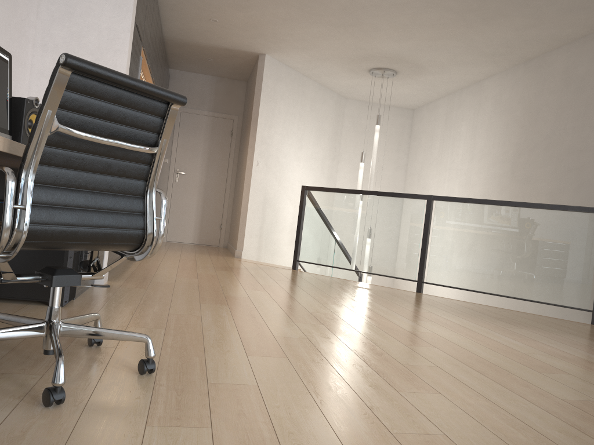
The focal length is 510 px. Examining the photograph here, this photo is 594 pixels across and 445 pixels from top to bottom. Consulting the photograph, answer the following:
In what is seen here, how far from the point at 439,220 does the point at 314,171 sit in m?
3.16

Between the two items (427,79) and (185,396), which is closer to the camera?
(185,396)

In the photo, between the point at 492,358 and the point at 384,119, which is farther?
the point at 384,119

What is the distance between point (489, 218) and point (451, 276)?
67cm

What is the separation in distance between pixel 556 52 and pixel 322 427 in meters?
5.27

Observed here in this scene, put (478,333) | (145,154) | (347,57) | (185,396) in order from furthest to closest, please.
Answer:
(347,57) → (478,333) → (145,154) → (185,396)

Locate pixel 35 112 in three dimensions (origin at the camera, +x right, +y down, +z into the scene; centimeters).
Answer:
(-142, -60, 279)

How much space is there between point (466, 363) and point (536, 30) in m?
3.88

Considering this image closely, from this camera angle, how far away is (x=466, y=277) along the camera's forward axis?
500 centimetres

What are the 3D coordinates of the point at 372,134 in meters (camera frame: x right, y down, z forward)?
(1.28, -1.50, 8.73)

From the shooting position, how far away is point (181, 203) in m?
8.13

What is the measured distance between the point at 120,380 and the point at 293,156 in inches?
235

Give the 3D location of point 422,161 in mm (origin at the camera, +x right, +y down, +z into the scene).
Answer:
(2019, -989, 8310)

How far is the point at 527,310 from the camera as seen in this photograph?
17.7 ft

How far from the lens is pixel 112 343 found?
7.11ft

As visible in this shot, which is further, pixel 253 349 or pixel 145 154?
pixel 253 349

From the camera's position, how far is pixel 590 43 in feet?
16.2

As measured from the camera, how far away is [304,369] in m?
2.11

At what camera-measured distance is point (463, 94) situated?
724 centimetres

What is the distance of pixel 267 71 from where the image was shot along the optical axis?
6788mm

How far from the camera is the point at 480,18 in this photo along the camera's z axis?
489 cm

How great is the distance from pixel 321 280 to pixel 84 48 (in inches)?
121

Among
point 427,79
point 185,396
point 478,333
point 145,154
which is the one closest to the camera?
point 185,396
